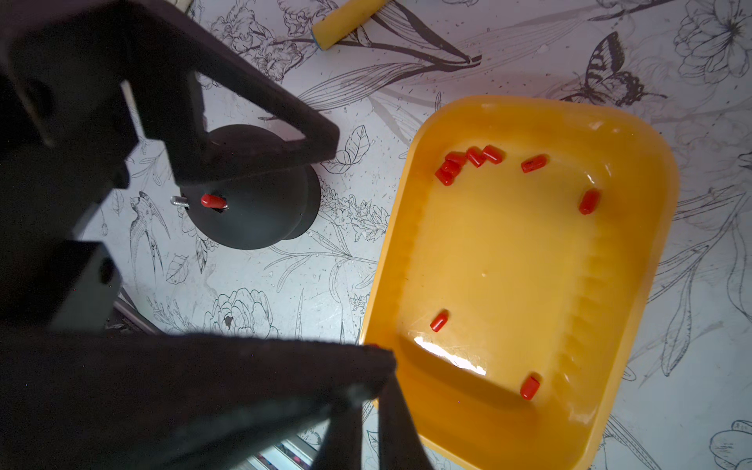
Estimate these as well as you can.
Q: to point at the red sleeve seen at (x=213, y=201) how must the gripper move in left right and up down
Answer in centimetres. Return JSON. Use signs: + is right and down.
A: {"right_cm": -12.7, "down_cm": -1.2}
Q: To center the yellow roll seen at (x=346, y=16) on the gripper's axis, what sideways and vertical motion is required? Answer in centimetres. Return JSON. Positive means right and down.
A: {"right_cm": -2.8, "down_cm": -15.4}
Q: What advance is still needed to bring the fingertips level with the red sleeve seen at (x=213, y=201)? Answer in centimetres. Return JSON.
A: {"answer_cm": 13.7}
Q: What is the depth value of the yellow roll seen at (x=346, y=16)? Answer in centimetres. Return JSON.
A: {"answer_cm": 29.2}
